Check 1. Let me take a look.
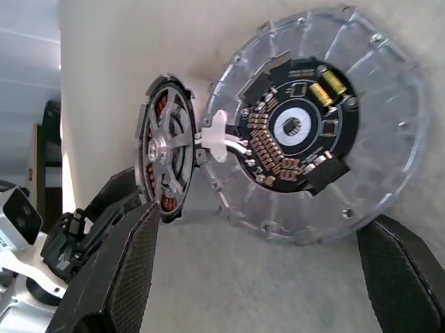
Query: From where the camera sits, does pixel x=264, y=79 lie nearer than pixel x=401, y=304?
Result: no
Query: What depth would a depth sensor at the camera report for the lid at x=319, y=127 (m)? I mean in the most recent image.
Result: Roughly 0.101 m from the viewpoint.
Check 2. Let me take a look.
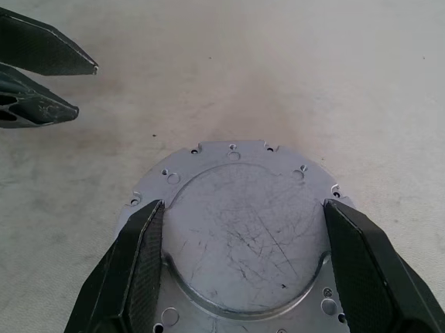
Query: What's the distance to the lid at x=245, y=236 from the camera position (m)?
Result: 0.098 m or so.
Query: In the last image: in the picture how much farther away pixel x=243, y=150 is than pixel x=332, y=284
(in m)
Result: Depth difference is 0.029 m.
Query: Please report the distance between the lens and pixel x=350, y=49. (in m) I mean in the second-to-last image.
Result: Roughly 0.096 m from the viewpoint.
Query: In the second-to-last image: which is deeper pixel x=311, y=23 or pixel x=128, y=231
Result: Looks like pixel x=311, y=23.
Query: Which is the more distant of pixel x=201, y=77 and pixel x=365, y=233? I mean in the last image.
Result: It's pixel x=201, y=77.
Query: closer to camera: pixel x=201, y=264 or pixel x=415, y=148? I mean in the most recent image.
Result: Pixel x=201, y=264 is closer.
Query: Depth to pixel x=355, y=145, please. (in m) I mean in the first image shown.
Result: It's roughly 0.089 m from the lens.
